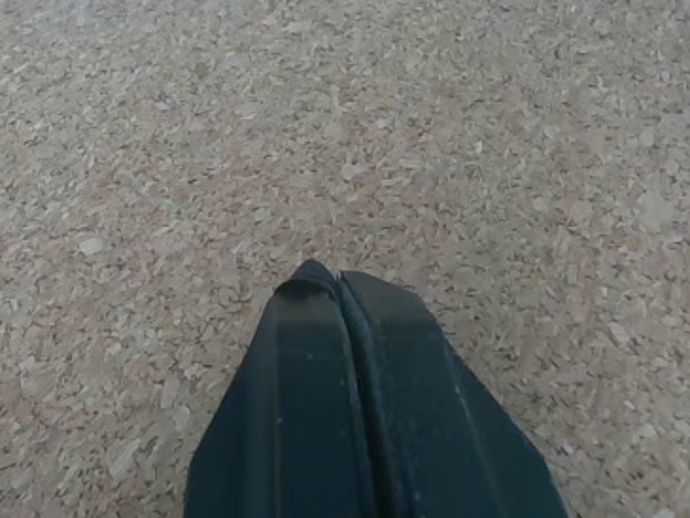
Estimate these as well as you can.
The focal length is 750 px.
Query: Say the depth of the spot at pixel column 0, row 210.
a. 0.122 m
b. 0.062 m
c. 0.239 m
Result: a
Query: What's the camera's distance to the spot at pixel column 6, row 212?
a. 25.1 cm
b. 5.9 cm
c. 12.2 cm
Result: c
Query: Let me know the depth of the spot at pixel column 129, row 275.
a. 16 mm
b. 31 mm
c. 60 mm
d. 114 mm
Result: d
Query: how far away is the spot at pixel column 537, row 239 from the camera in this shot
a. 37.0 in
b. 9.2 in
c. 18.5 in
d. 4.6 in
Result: d
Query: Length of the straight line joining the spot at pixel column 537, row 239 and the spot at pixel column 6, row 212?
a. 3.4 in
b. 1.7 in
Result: a
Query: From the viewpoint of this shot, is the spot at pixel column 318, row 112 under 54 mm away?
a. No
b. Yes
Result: a
